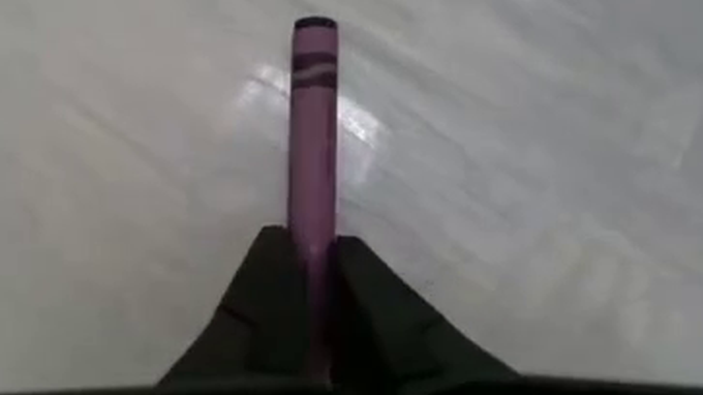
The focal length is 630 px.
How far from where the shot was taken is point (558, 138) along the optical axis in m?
0.103

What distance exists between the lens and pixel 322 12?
105mm

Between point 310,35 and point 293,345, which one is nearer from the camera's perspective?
point 293,345

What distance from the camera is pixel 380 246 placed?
99 millimetres

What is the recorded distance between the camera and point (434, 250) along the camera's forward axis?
0.099 metres

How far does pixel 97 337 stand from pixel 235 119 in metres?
0.041

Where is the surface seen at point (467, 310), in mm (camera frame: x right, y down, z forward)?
(17, 17, 98)

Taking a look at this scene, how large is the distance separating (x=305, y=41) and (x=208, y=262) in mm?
39

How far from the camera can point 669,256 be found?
100 millimetres

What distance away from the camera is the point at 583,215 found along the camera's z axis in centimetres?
10.1

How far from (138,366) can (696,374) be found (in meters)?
0.080

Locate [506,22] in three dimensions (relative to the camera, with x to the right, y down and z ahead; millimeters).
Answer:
(25, -29, 106)

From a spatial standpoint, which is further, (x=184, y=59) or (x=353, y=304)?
(x=184, y=59)

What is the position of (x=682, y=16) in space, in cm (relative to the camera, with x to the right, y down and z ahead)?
(5.2, -2.9, 10.7)

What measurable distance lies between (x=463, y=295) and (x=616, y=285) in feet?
0.071

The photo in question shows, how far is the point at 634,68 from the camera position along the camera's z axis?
105mm

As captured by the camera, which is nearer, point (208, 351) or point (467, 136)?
point (208, 351)

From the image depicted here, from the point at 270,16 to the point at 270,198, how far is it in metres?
0.032

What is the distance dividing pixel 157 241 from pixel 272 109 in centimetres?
2.8

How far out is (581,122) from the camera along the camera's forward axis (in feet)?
0.339

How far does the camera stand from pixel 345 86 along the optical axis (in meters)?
0.104
